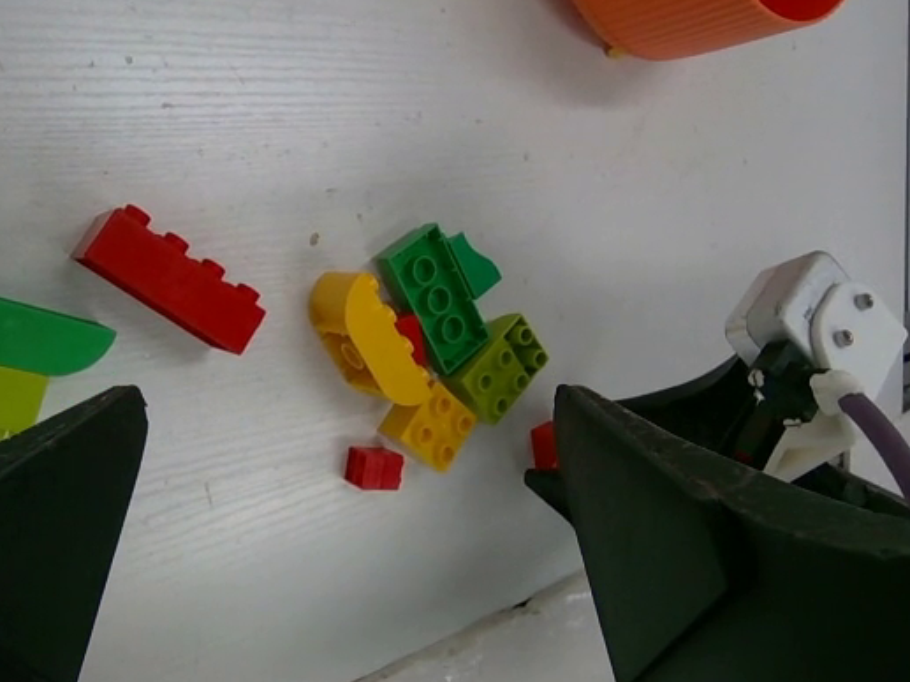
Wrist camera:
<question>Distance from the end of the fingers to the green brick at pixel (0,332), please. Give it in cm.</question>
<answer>The gap is 12.1 cm.</answer>
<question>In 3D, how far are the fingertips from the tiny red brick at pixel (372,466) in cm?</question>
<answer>About 15.8 cm.</answer>
